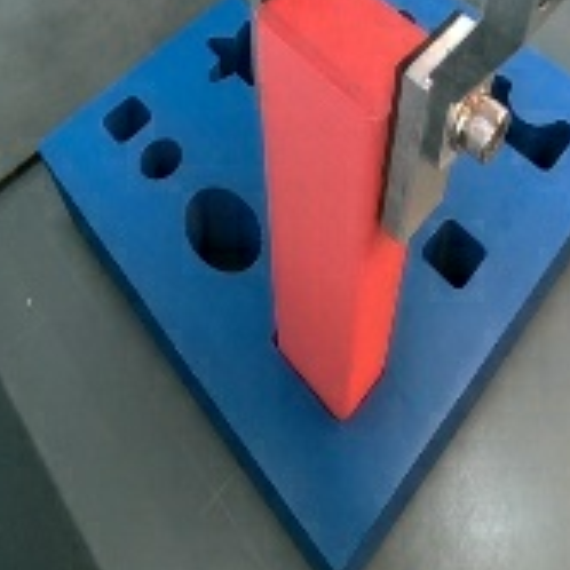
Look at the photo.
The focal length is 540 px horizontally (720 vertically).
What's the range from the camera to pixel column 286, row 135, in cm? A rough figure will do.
15
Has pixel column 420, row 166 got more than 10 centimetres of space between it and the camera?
yes
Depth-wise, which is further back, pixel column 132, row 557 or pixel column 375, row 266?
pixel column 132, row 557
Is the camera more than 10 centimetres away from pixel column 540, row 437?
yes
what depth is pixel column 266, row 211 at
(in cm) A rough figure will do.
27
